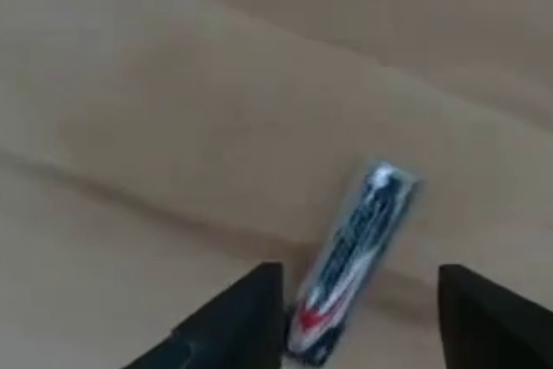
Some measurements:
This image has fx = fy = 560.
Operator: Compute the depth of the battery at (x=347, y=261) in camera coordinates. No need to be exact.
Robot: 13 centimetres.
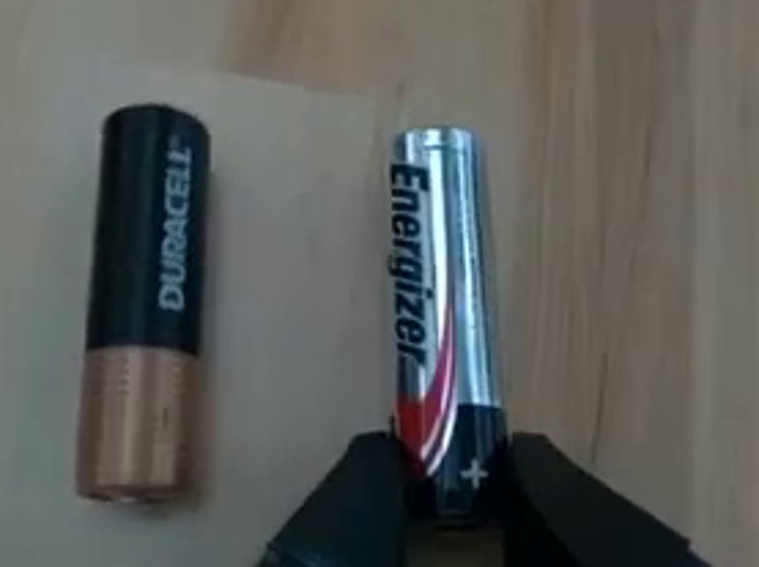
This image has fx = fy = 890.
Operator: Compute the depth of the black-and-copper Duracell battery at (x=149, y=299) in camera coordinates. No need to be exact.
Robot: 11 centimetres.
